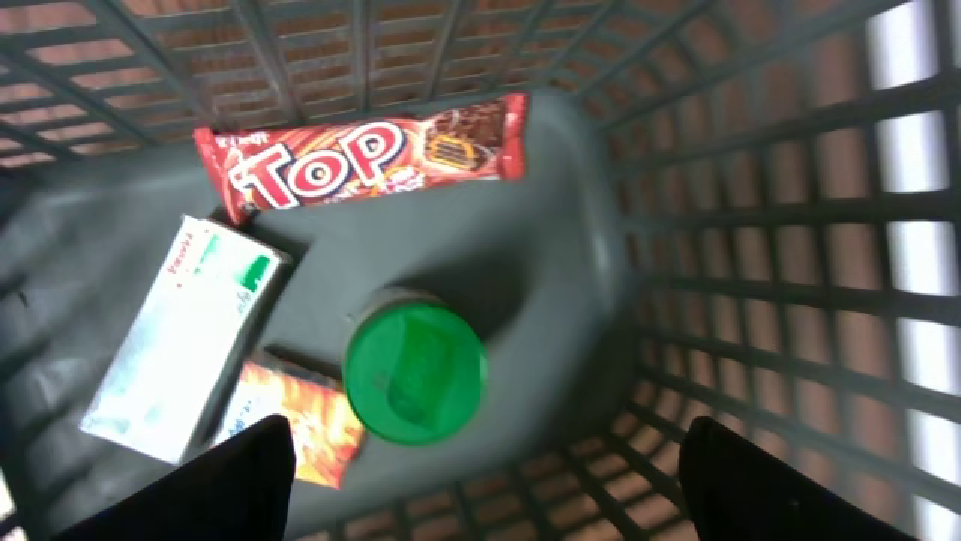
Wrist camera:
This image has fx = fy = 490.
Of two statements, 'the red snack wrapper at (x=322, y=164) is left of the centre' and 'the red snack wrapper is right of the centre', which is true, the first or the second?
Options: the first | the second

the first

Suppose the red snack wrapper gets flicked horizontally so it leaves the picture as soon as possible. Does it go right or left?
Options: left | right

left

